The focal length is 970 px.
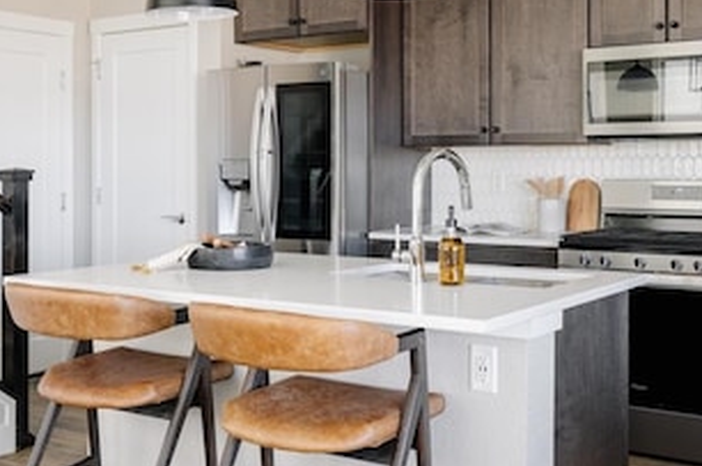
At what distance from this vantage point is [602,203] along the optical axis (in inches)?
189

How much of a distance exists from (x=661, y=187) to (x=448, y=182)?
125cm

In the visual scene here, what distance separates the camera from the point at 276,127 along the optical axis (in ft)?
16.8

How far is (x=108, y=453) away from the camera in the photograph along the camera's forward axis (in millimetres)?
3323

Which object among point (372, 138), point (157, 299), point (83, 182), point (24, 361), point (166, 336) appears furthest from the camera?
point (83, 182)

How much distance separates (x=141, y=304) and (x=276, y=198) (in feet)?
8.39

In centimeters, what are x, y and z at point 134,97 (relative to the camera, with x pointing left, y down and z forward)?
(134, -84, 600)

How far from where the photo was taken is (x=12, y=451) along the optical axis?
172 inches

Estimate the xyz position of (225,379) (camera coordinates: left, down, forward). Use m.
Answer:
(0.38, 0.44, 2.99)

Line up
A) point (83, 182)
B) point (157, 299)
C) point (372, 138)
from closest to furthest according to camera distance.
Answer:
point (157, 299), point (372, 138), point (83, 182)

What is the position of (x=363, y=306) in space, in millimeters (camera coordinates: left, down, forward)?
(-31, 172, 2309)

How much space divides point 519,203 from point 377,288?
2.65m

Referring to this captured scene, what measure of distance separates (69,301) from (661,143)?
3119mm

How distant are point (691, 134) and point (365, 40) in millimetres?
1920

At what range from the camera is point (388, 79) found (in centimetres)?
515

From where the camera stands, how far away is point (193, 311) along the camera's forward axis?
232cm

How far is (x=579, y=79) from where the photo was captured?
14.9 feet

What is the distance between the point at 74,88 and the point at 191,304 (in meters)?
4.18

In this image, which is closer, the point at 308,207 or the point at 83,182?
the point at 308,207

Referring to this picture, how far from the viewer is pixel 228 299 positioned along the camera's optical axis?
2.51 m

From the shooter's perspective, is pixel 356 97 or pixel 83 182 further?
pixel 83 182

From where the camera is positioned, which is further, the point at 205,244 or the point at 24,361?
the point at 24,361

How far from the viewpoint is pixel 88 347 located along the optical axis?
3.17 m
